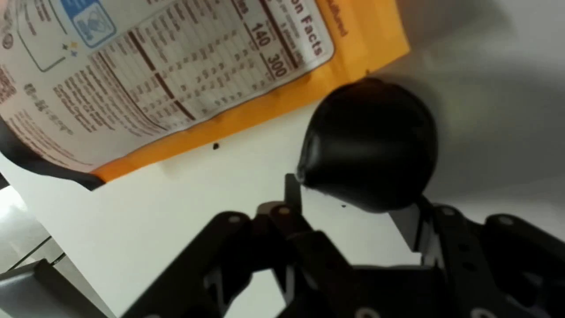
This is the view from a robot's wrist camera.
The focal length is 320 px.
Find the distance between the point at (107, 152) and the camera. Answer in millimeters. 176 millimeters
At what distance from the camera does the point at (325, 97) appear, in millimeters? 151 millimeters
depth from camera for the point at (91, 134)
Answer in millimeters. 165 millimeters
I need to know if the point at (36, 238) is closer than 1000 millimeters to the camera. no
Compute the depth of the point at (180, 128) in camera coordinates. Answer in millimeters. 167 millimeters
